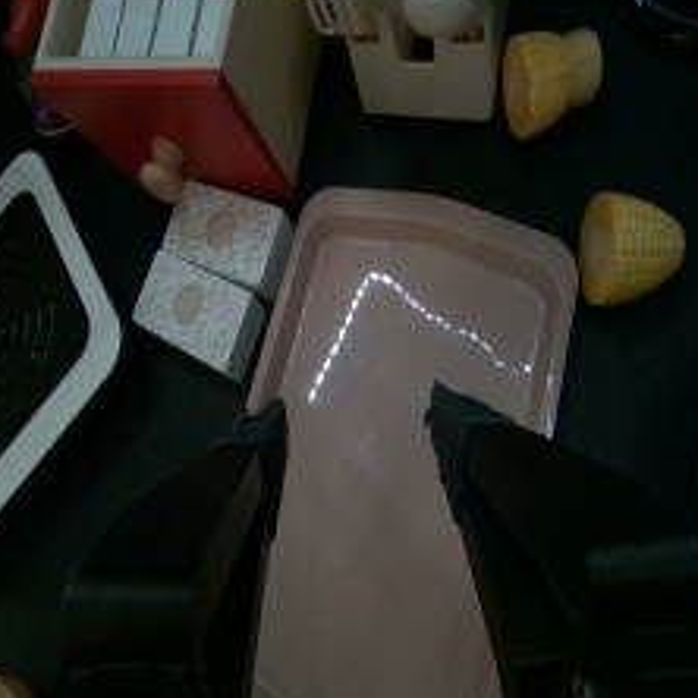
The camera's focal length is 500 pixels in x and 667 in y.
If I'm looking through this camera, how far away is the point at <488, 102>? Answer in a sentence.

The point at <488, 102> sits 26.7 cm from the camera.

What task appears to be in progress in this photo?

The gripper is positioned with its open jaws over the tray, possibly to pick something up or put something down, although the exact task is not clear.

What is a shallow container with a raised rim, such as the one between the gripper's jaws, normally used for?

It is normally used for holding or carrying items.

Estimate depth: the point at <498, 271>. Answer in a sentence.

The camera sees the point at <498, 271> at a depth of 25.9 cm.

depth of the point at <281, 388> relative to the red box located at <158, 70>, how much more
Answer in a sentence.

The distance from the camera to the point at <281, 388> exceeds that to the red box located at <158, 70> by 5.0 cm.

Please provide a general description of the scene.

A dark surface is viewed from above, with a pinkish tray in the centre and the two dark jaws of a gripper extending over it. Around the tray are two speckled blocks, two yellow pieces resembling toy corn, and a wooden box with a red front and a round knob. A pale-framed object with a dark interior is partly visible on the left.

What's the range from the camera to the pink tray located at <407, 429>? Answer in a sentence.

Judging by eye, the pink tray located at <407, 429> is 25.6 cm from the camera.

